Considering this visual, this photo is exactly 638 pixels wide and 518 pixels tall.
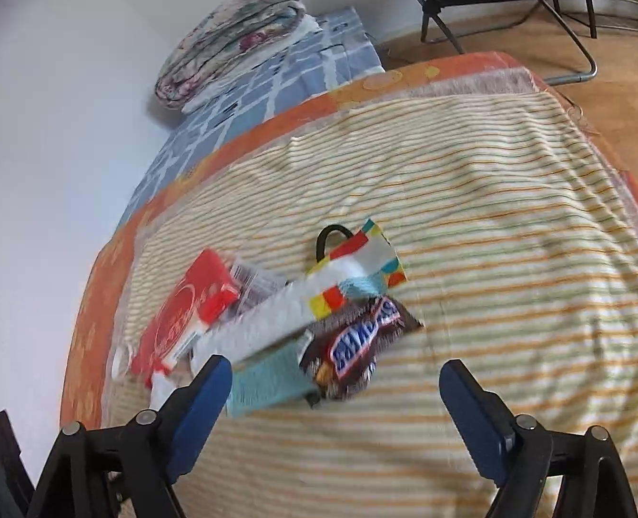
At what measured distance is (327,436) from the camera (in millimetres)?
156

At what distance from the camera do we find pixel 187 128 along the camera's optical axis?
962 mm

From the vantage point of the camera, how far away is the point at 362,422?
0.151 meters

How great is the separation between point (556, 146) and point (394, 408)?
0.240 metres

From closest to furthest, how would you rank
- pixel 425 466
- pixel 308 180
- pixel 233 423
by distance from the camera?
pixel 425 466, pixel 233 423, pixel 308 180

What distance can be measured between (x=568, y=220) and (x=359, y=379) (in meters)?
0.173

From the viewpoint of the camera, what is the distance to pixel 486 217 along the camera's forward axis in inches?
6.95

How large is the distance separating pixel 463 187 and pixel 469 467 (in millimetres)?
186

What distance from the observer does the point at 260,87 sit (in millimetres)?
727

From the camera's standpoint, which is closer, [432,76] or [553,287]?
[553,287]

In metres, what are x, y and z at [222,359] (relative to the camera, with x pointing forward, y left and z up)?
(0.106, 0.038, -0.039)

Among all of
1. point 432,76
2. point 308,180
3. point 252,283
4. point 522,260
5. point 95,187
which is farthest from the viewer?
point 95,187

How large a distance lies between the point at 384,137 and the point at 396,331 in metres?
0.196

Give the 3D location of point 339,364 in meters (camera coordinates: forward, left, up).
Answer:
(0.151, -0.011, -0.057)

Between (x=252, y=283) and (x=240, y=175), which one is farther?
(x=240, y=175)

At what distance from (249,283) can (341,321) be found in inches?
4.54

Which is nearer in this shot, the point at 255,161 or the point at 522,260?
the point at 522,260

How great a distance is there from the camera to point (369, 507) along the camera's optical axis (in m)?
0.120

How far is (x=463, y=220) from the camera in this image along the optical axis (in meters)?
0.184

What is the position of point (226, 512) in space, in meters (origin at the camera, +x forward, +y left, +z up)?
(0.154, 0.076, -0.194)

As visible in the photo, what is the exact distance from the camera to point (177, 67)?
935 millimetres

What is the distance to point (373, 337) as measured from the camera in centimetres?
15.1

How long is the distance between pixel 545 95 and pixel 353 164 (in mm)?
226
